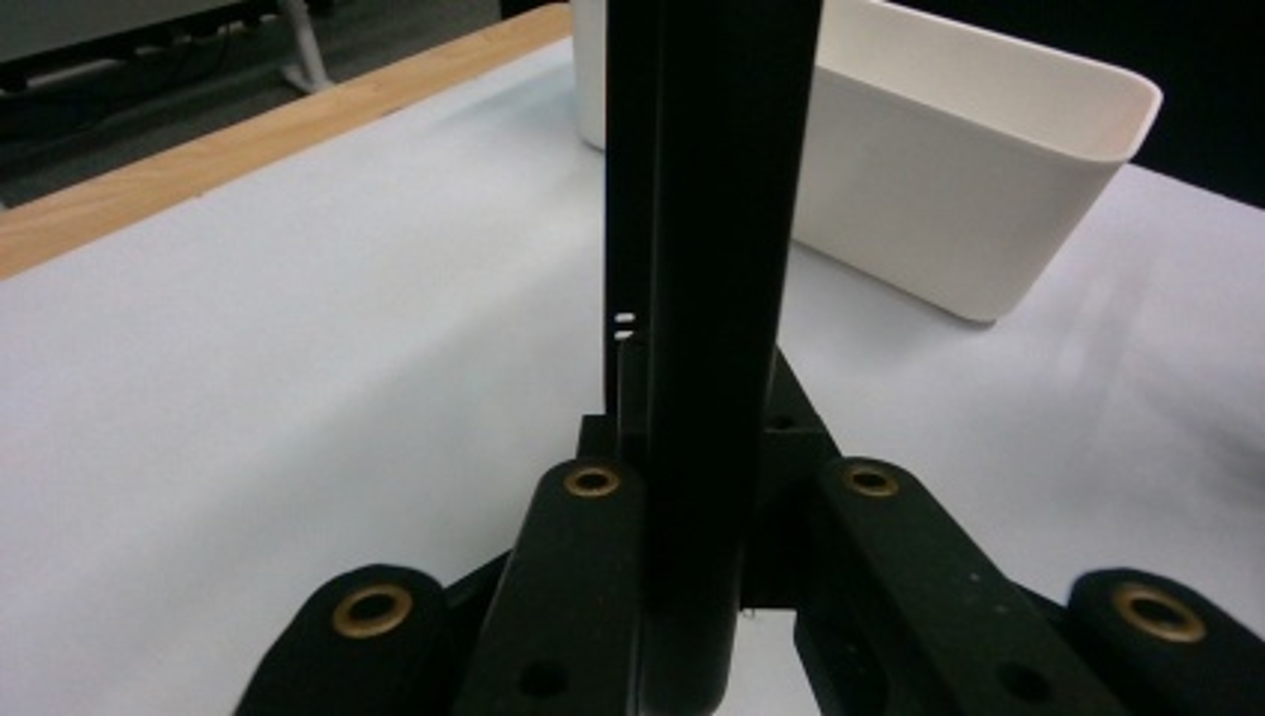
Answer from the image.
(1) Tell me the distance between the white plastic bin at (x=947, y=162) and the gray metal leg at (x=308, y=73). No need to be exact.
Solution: about 1.79 m
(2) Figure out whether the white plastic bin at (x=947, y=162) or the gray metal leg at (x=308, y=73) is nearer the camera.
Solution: the white plastic bin
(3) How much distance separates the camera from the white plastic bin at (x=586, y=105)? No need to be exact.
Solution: about 0.38 m
